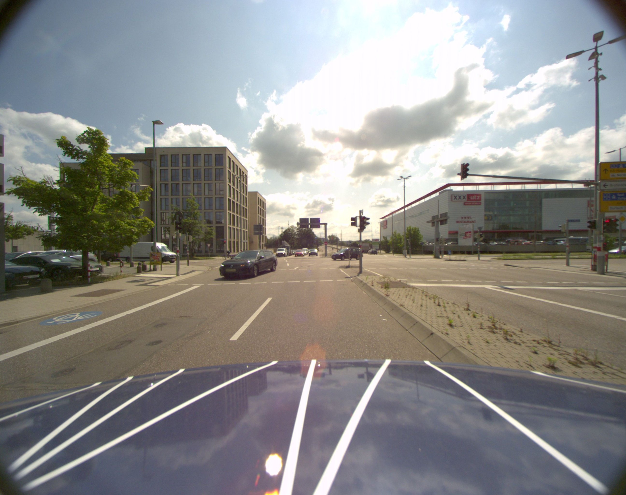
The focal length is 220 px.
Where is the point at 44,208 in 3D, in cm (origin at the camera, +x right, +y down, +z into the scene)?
(-1083, -167, 883)

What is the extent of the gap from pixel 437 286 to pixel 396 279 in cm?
183

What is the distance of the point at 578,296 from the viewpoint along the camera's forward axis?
7528mm

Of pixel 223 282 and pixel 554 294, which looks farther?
pixel 223 282

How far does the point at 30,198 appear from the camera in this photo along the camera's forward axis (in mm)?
8602

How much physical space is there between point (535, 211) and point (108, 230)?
61146mm

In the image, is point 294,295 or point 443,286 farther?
point 443,286

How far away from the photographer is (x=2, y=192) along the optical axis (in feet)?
26.6

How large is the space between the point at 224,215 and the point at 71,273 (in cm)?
4424

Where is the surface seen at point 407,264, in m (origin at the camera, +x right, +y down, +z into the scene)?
(8.60, 1.31, 20.19)

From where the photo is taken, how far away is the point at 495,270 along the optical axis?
50.3ft

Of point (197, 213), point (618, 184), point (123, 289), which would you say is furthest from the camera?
point (197, 213)

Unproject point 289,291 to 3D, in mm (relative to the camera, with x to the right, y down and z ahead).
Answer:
(-925, 1566, 8341)

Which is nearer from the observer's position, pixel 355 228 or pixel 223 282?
pixel 223 282

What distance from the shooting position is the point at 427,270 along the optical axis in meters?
14.7

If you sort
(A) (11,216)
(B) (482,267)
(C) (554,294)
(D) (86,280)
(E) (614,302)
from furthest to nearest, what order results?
1. (A) (11,216)
2. (B) (482,267)
3. (D) (86,280)
4. (C) (554,294)
5. (E) (614,302)

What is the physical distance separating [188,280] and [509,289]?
14872 mm

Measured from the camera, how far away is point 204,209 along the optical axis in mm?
53388

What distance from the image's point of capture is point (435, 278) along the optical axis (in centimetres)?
1125

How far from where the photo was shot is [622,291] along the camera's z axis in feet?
27.5

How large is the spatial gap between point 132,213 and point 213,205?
148ft

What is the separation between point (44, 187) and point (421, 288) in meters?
15.7

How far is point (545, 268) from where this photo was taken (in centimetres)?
1571
